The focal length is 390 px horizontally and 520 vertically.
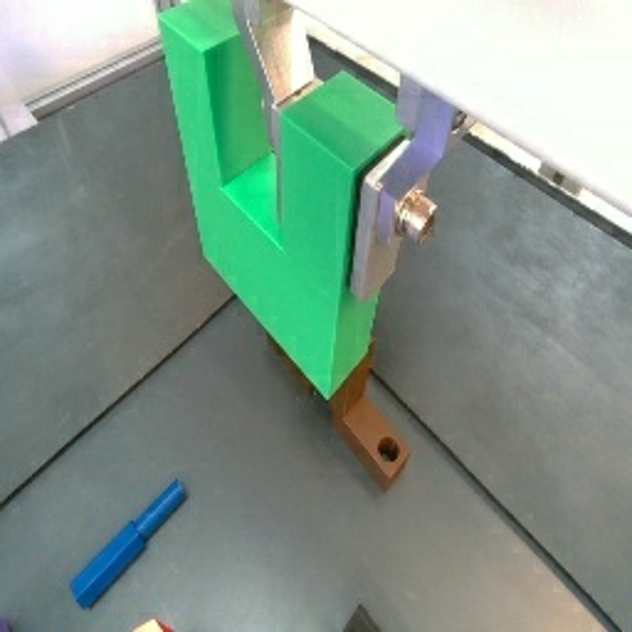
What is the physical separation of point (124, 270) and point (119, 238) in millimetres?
25

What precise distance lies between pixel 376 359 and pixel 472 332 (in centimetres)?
10.0

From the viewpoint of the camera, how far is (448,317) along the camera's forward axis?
38.2cm

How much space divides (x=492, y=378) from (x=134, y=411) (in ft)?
1.181

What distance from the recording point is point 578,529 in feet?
1.074

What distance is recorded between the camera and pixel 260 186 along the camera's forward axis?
18.2 cm

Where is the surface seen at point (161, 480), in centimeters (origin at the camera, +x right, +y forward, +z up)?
(-14.1, 37.1, -11.7)

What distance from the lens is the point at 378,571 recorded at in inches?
13.24

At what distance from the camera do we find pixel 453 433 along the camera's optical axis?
0.379 m

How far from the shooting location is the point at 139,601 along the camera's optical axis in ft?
1.058

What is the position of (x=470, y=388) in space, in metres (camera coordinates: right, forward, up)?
(0.157, 0.374, -0.051)

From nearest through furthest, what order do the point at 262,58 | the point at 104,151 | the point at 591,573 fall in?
the point at 262,58 → the point at 591,573 → the point at 104,151

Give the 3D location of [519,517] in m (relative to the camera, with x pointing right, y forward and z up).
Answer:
(0.192, 0.348, -0.135)

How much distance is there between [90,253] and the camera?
381 millimetres

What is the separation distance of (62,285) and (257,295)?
0.886ft

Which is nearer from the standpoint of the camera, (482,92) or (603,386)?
(482,92)

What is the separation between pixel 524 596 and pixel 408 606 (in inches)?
3.98

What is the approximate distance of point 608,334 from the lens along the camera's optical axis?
0.320 m

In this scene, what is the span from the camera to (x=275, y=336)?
0.682 feet

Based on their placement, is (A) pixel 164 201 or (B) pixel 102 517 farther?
(A) pixel 164 201

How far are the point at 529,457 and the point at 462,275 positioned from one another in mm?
138

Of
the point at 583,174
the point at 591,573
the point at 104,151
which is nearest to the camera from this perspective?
the point at 583,174

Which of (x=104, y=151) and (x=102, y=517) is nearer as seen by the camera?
(x=102, y=517)
